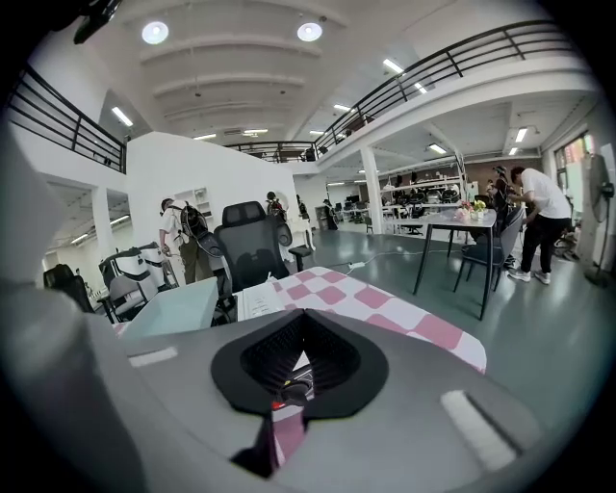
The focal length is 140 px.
- In this picture, how far from the camera is the point at (348,261)? Answer in centimetres. Roughly is fine. Reply in plain English.
- In camera coordinates, the point at (348,261) has a depth of 250 centimeters.
- Estimate the true distance between the point at (288,120) and the point at (233,277). Answer in centimetres. Roughly is fine. Reply in plain English.
- The Euclidean distance from the point at (288,120) to the point at (233,277) measures 847 centimeters.
- How far off is the point at (404,241) from whoever took this picture? Answer in centimetres. Roughly is fine. Reply in plain English.
- The estimated depth of the point at (404,241) from the camera is 288 centimeters.
